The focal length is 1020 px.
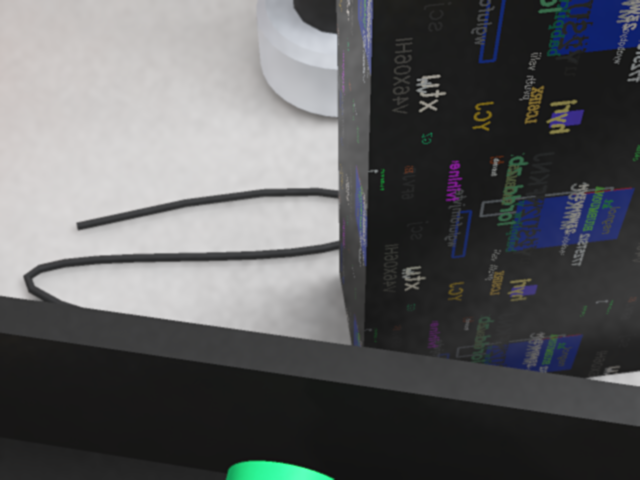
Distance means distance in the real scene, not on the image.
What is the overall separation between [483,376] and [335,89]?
177mm

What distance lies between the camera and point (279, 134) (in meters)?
0.425

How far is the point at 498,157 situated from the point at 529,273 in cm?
5.5

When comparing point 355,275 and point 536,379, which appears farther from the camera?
point 355,275

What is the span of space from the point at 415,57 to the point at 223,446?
14.9 cm

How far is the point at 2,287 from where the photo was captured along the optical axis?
1.252 feet

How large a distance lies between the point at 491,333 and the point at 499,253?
0.043 meters

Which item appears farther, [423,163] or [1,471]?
[1,471]

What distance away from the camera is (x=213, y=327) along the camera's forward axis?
0.921 feet

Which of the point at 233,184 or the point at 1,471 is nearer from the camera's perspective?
the point at 1,471

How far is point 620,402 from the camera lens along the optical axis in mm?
265

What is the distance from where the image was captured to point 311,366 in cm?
27.3

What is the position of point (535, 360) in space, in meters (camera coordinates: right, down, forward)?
(0.071, 0.040, 0.338)

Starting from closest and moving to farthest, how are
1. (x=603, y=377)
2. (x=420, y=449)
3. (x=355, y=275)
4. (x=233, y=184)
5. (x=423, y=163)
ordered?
(x=423, y=163)
(x=420, y=449)
(x=355, y=275)
(x=603, y=377)
(x=233, y=184)

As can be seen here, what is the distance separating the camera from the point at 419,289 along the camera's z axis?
0.295 m

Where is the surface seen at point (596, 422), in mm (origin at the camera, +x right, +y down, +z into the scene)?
(71, 47, 263)

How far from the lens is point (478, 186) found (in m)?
0.260

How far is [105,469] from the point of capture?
33.4 cm

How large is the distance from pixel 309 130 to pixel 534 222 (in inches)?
6.62

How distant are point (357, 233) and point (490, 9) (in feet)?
0.317

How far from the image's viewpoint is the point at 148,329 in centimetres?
28.1

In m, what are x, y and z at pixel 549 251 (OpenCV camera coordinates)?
(0.065, 0.003, 0.288)

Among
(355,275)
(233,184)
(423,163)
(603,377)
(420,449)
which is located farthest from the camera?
(233,184)
